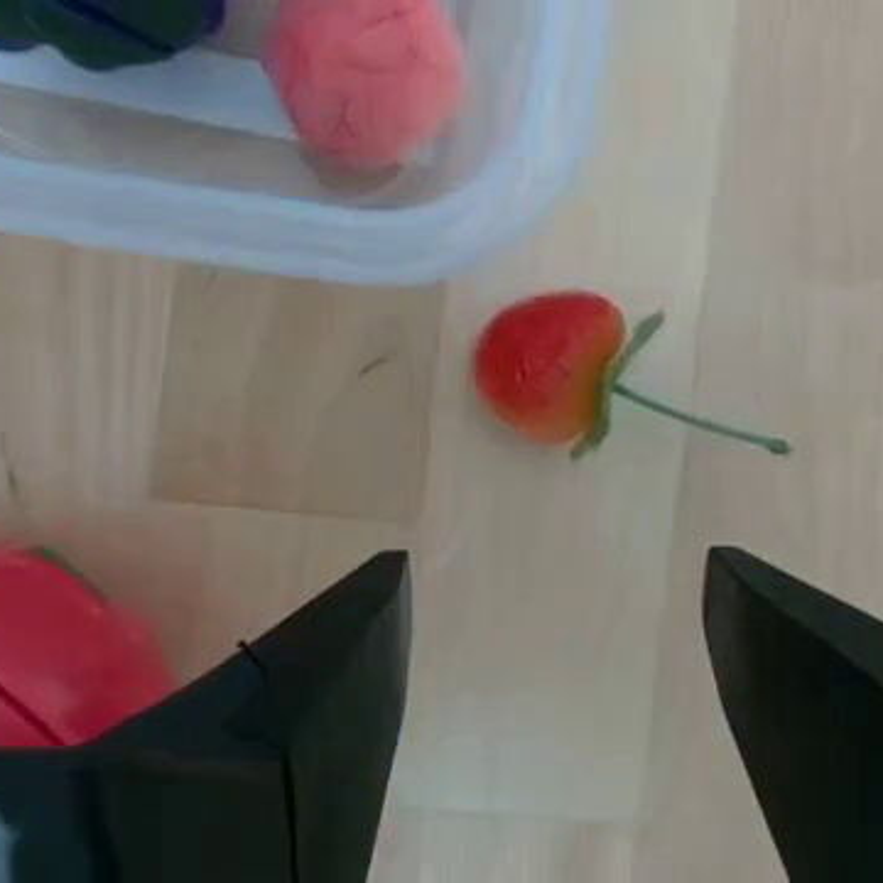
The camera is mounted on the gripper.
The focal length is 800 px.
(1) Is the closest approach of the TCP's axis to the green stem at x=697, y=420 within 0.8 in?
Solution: no
